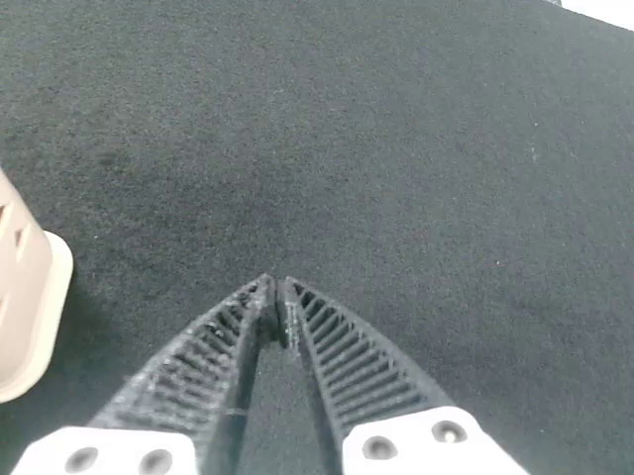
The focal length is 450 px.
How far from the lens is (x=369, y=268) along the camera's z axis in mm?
226

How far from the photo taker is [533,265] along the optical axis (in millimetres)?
247

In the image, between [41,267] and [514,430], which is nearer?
[41,267]

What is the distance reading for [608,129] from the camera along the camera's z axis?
0.310m

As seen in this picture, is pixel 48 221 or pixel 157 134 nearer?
pixel 48 221

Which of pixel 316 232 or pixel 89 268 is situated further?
pixel 316 232

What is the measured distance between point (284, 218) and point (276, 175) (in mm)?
26

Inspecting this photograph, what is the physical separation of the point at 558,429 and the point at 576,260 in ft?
0.312

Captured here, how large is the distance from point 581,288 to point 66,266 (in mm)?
257

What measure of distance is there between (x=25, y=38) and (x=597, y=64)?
0.383 meters

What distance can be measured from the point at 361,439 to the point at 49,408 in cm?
14.9

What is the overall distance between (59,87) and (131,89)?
3.5 centimetres

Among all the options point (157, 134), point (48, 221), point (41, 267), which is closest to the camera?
point (41, 267)

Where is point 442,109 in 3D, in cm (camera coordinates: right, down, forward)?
(8.3, -7.7, 28.4)

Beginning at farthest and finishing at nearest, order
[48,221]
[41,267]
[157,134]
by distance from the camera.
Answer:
[157,134] > [48,221] > [41,267]

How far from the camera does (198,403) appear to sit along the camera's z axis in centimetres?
8.6

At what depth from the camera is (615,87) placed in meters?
0.331

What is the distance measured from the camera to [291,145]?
0.249 m

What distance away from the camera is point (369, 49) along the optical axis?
0.294m

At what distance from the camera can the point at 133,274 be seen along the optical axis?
0.659 feet

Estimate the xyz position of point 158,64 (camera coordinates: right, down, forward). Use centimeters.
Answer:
(-8.6, -9.4, 25.5)

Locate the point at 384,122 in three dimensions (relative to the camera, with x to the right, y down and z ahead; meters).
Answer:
(0.044, -0.065, 0.270)

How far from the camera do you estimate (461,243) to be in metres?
0.244
